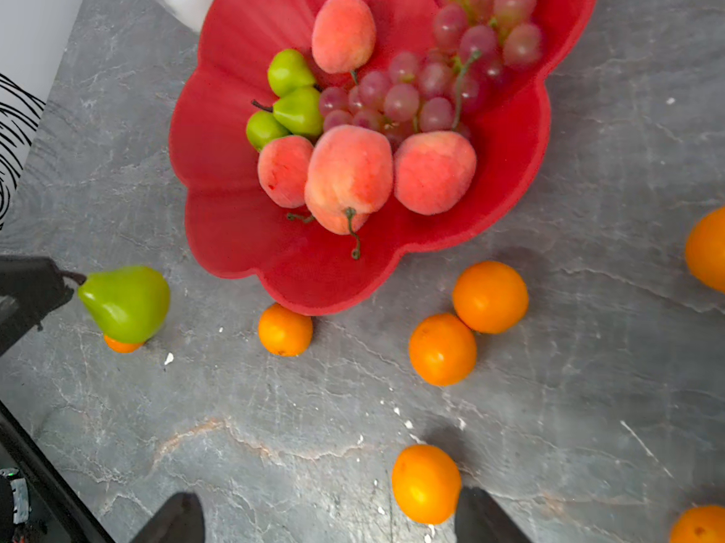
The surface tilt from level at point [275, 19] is 47 degrees.
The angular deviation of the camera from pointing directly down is 28 degrees.
